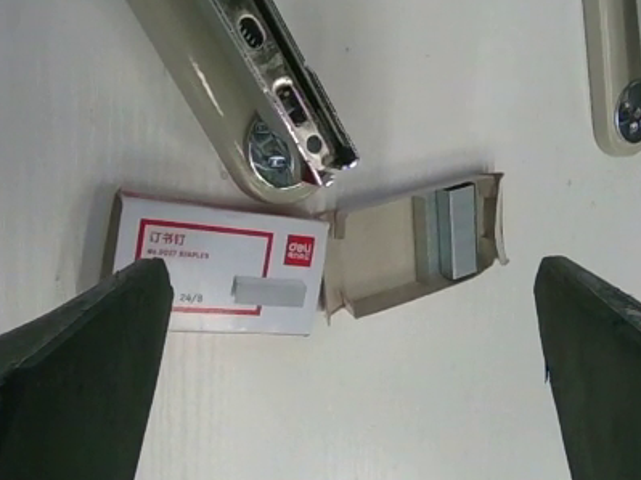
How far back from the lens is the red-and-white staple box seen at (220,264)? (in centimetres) 21.5 centimetres
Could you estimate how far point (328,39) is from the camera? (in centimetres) 22.7 centimetres
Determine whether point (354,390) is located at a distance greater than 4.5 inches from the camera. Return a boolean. true
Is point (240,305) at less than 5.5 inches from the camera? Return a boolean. false
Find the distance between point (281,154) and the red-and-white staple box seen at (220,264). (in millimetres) 38 millimetres
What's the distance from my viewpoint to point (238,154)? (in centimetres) 21.7 centimetres
